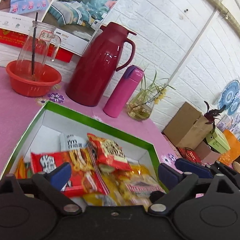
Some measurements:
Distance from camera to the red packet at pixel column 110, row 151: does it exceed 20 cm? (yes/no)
Yes
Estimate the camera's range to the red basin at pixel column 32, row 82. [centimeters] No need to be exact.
Close to 32 cm.
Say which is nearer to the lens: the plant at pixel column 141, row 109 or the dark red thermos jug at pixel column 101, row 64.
The dark red thermos jug sits closer.
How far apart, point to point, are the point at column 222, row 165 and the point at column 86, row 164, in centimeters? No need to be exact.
Straight line: 22 cm.
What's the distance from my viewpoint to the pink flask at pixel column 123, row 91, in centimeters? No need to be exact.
It's roughly 50 cm from the lens.
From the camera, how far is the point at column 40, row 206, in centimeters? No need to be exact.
5 cm or so.
